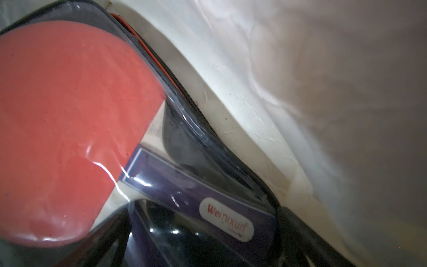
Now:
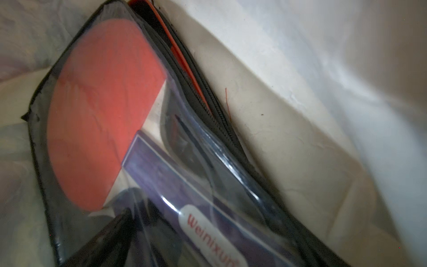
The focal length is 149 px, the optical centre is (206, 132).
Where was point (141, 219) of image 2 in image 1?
moved
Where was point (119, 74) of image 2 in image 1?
[142, 86]
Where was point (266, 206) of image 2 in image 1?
moved
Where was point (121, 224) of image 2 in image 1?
on the gripper
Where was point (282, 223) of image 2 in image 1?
on the gripper
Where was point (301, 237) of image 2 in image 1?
on the gripper
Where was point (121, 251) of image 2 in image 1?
on the gripper
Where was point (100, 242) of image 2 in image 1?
on the gripper
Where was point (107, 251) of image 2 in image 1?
on the gripper
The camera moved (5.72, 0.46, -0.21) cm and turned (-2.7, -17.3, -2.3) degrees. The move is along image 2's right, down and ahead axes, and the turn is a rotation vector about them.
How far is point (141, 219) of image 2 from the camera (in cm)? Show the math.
In image 1: it moved, so can't triangulate
Depth ≈ 9.3 cm
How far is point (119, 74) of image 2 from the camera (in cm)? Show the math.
In image 1: (142, 86)
Lens distortion: small, but non-square pixels can throw off triangulation
Depth ≈ 11.7 cm
